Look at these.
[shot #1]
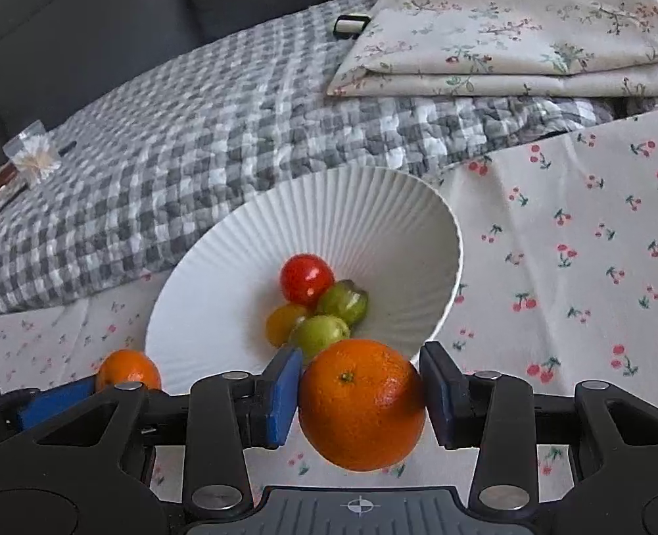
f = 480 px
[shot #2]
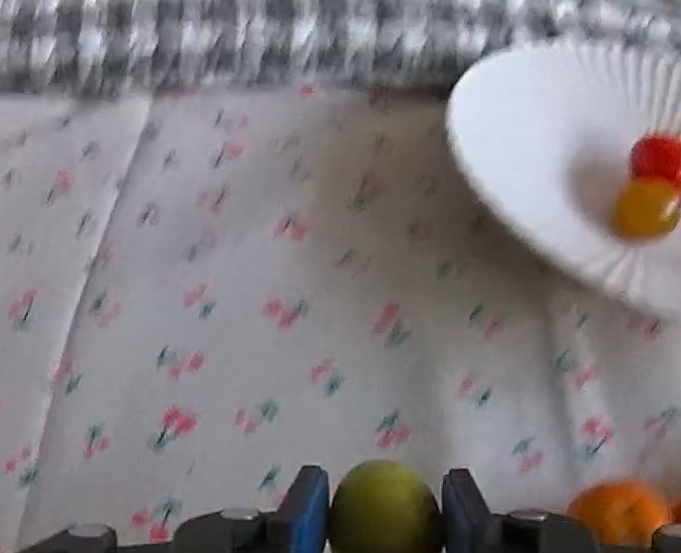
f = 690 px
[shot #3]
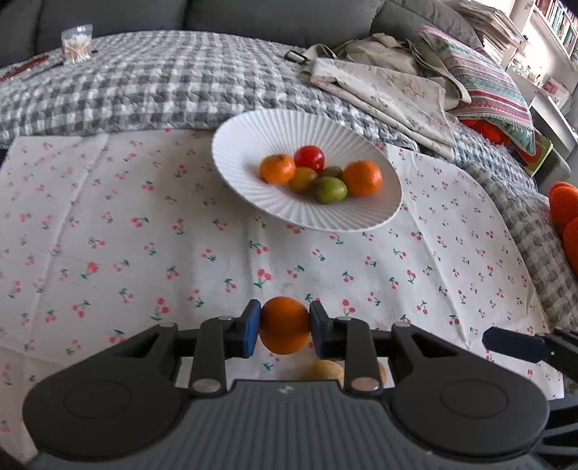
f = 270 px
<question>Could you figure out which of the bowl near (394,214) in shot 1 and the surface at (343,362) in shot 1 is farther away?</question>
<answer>The bowl near (394,214) in shot 1</answer>
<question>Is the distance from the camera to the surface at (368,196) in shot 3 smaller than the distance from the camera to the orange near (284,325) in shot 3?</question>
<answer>Nope</answer>
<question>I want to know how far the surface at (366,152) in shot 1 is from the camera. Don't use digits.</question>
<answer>Thirty-seven centimetres</answer>
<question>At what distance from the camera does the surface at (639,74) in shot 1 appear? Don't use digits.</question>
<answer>Twenty-nine centimetres</answer>
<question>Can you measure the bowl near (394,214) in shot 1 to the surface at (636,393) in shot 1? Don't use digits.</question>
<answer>Nineteen centimetres</answer>
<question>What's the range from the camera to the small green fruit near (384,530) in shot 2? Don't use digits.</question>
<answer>Twelve centimetres</answer>
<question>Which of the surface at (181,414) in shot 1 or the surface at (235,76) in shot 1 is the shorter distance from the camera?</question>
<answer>The surface at (181,414) in shot 1</answer>
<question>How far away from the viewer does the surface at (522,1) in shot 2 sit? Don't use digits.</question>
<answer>Thirty-nine centimetres</answer>
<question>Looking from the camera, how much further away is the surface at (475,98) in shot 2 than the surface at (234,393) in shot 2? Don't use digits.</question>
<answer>Seven centimetres</answer>
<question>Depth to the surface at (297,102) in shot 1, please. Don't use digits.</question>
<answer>Forty-three centimetres</answer>
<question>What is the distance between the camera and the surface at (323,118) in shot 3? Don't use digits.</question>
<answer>Thirty-four centimetres</answer>
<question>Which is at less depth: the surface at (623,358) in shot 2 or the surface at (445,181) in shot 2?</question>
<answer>The surface at (623,358) in shot 2</answer>
